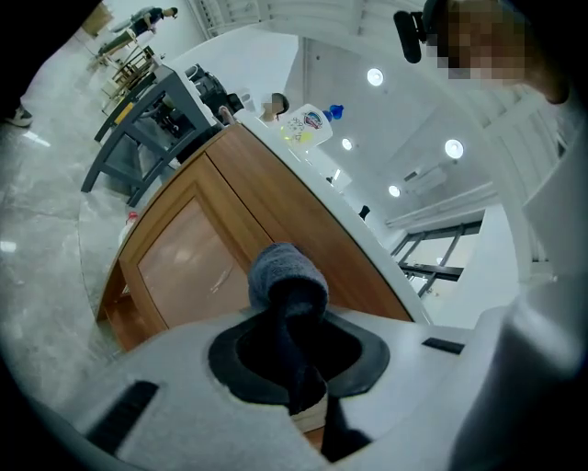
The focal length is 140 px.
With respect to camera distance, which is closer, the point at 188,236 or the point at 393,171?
the point at 188,236

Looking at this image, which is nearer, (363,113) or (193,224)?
(193,224)

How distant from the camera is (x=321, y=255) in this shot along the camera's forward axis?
0.153 m

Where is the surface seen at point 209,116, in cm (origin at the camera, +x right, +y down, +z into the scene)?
(-49.7, -68.7, 59.5)

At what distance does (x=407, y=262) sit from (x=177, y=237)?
17.769 ft

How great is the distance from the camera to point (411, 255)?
390.3 centimetres

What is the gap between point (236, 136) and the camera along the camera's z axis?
0.177m

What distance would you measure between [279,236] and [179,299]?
179mm

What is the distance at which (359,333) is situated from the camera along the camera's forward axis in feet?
0.169

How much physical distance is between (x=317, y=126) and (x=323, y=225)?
227 millimetres

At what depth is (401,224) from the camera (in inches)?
197.21

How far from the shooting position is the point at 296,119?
233mm

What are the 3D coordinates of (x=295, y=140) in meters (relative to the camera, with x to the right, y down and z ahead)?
(0.003, -0.180, 0.239)

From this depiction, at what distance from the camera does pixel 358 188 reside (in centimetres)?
582.0

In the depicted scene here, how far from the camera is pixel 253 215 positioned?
0.165 meters

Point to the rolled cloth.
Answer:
(287, 275)

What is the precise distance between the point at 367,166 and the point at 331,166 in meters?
1.563

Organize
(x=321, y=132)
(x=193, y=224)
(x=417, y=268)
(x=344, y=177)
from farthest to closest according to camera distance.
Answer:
(x=344, y=177) → (x=417, y=268) → (x=321, y=132) → (x=193, y=224)

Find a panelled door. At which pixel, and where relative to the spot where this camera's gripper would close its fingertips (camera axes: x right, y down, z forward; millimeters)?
(188,268), offset (-155, -4, 55)
